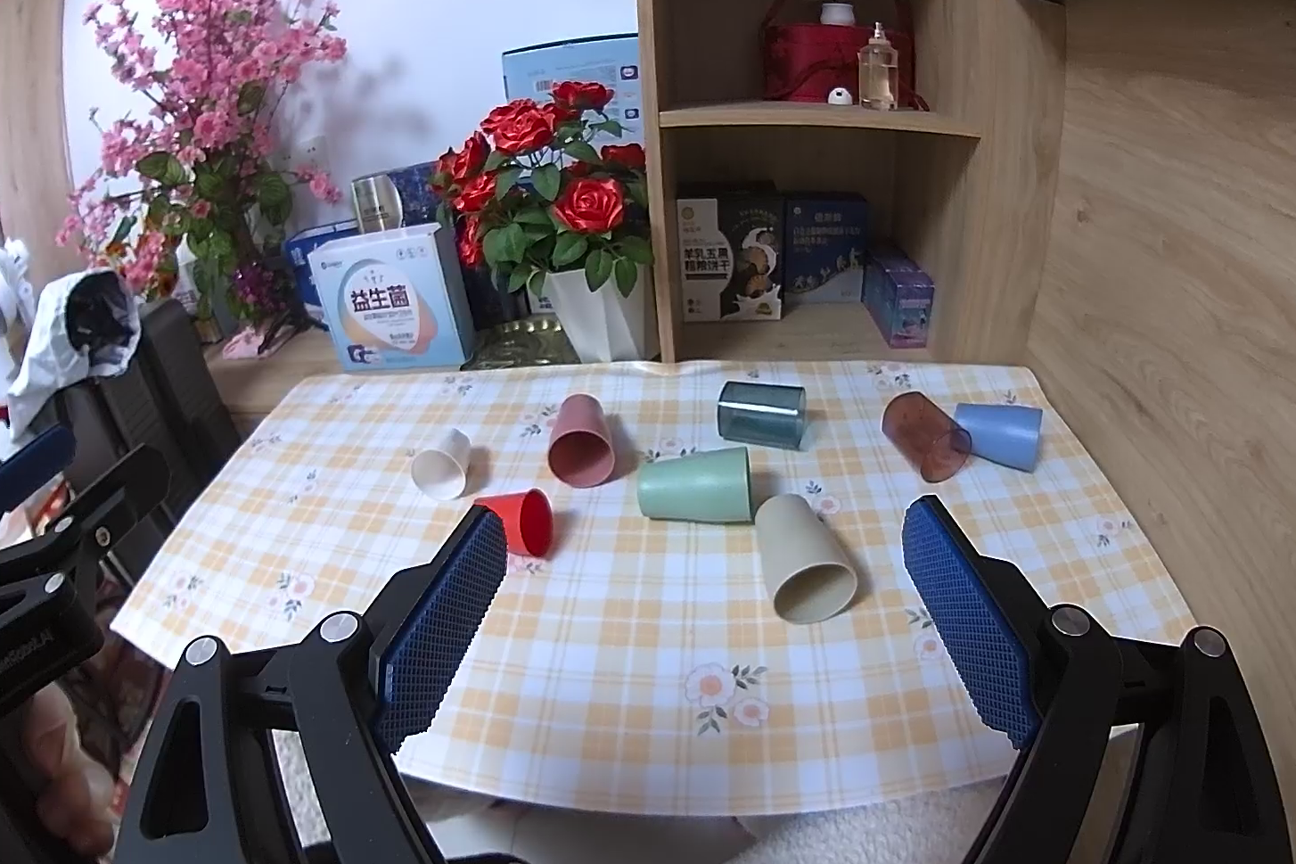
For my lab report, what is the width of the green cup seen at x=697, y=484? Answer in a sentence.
Edge to edge, the green cup seen at x=697, y=484 spans 67 millimeters.

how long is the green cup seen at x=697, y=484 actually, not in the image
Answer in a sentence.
In real life, the green cup seen at x=697, y=484 is about 107 millimeters long.

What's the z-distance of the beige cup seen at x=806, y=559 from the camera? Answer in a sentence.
The beige cup seen at x=806, y=559 lies at roughly 393 millimeters from the camera.

